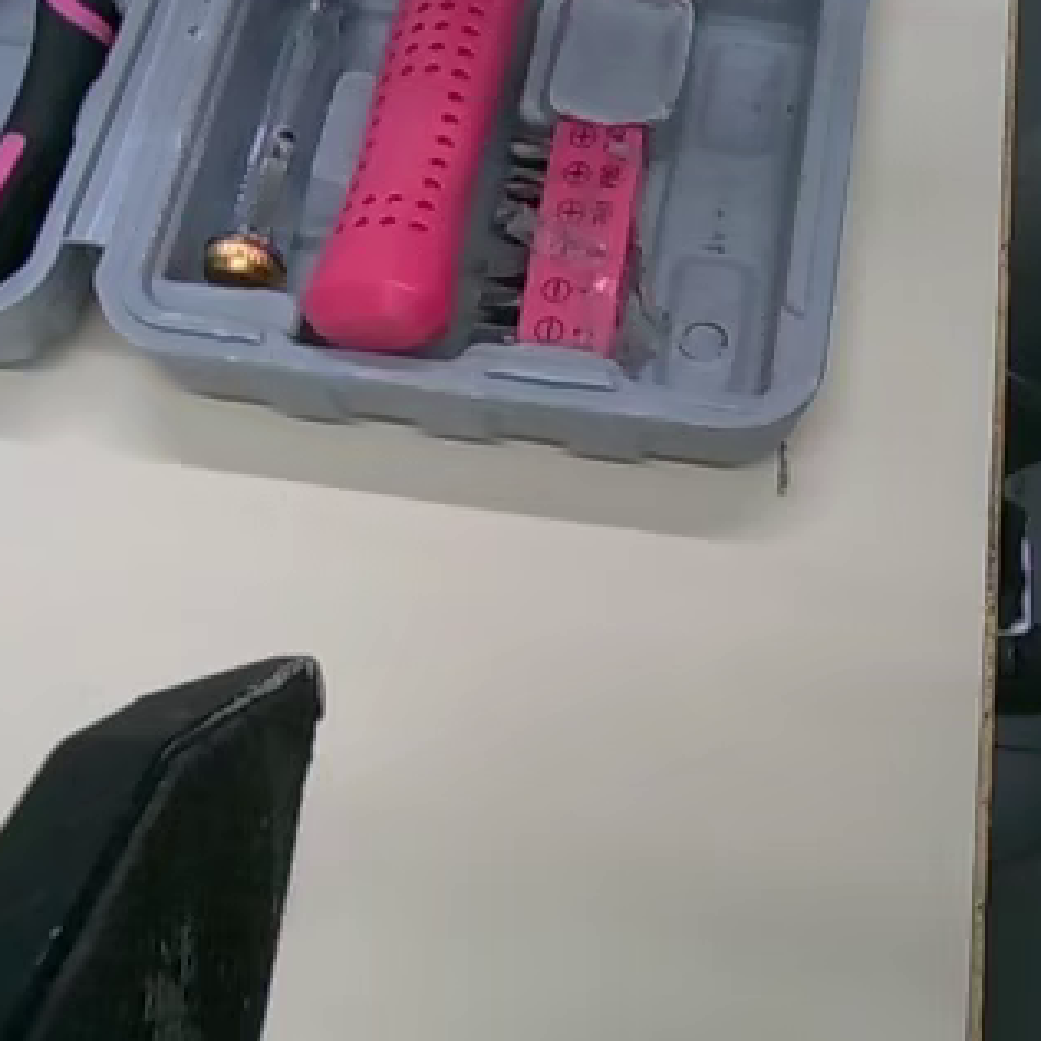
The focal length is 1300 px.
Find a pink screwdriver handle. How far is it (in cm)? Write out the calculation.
Pixel: (380, 291)
Edges: (376, 89), (488, 126)
Size in the image = √((488 − 376)² + (126 − 89)²) = 118 px
Actual size ≈ 2.0 cm
Distance = focal length × actual size / size in the image = 1300 × 2.0 / 118 = 22.0 cm
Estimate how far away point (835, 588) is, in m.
0.22
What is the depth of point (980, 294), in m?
0.24
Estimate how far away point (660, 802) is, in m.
0.20
